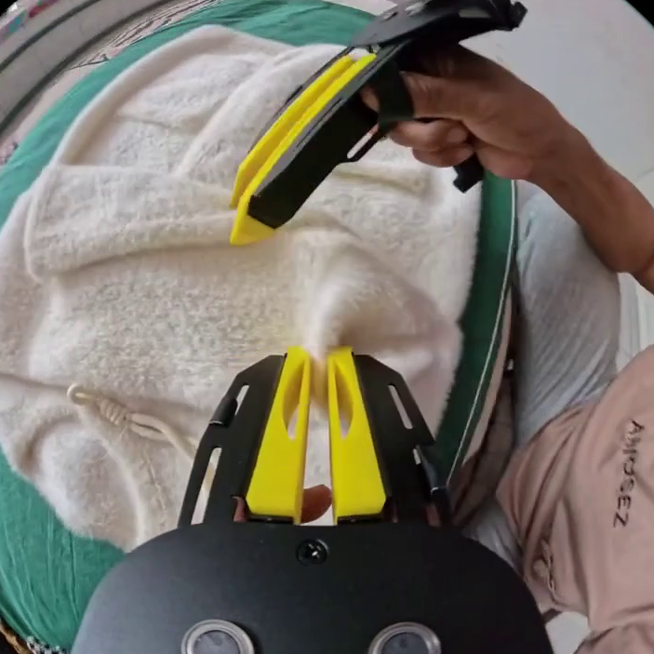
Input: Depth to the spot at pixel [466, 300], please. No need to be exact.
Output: about 27 centimeters
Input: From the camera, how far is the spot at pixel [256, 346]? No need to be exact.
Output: about 21 centimeters
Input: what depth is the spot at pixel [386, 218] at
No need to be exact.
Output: about 25 centimeters
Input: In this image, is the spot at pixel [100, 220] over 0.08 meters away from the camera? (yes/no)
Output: yes
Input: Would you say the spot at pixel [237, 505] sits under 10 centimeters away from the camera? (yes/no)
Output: yes
